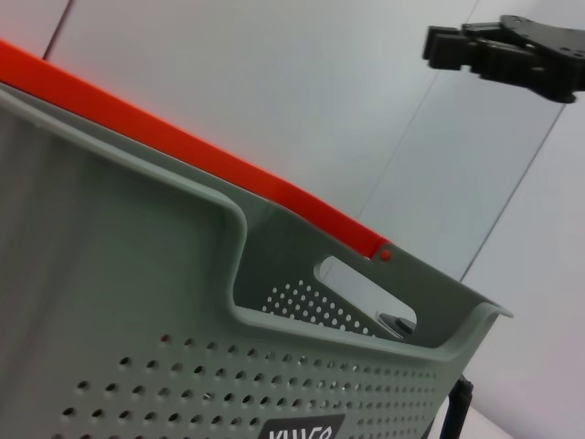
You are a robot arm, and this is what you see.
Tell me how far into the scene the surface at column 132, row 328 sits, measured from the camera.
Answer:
around 17.7 cm
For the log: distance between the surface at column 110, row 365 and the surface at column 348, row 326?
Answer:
around 31.4 cm
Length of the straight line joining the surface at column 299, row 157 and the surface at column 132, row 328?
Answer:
around 39.6 cm
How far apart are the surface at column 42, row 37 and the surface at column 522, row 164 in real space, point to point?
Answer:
around 74.6 cm
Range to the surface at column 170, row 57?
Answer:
around 42.1 cm
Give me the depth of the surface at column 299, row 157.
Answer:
around 55.6 cm
